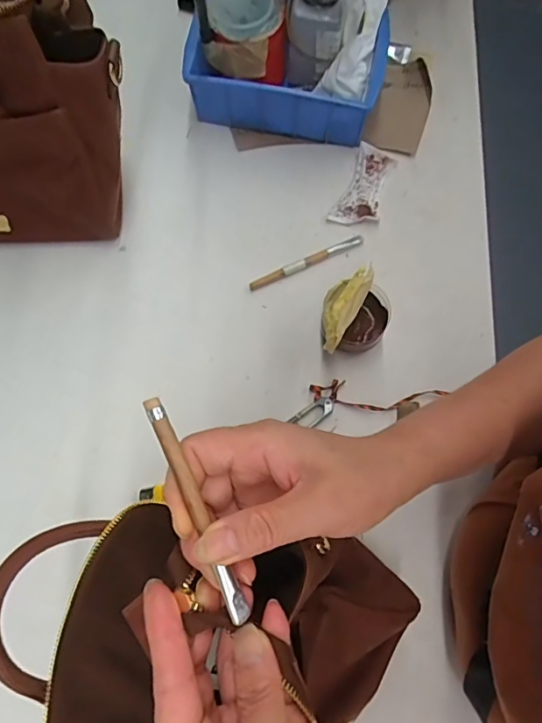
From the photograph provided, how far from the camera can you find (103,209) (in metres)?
0.51

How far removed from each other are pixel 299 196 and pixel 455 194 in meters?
0.18

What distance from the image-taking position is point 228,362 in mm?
494

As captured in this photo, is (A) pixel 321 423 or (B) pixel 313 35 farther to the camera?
(B) pixel 313 35

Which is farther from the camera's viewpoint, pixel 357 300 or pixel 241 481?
pixel 357 300

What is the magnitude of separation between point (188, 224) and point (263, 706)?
1.574ft

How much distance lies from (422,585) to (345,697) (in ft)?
0.53

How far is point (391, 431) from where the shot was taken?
0.27m

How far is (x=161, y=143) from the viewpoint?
569 millimetres

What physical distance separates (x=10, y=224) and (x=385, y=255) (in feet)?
1.25

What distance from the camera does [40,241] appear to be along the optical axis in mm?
528

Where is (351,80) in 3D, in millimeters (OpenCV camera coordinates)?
(86, -293, 540)

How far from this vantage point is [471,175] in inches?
22.86

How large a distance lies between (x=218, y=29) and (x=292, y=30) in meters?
0.08

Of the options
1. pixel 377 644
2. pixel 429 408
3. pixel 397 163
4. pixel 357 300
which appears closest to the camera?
pixel 429 408

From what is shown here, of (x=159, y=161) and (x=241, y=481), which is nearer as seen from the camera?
(x=241, y=481)

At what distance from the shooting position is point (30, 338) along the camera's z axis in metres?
0.50

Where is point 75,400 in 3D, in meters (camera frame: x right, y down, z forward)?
(-0.187, 0.038, 0.481)

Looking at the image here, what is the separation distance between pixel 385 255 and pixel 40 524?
43.2 cm

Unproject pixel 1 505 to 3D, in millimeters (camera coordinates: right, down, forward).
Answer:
(-250, 135, 461)

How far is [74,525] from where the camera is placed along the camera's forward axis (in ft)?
1.00

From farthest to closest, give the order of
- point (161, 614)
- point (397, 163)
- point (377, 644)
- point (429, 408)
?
point (397, 163) → point (377, 644) → point (429, 408) → point (161, 614)

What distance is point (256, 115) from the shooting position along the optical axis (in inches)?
21.93
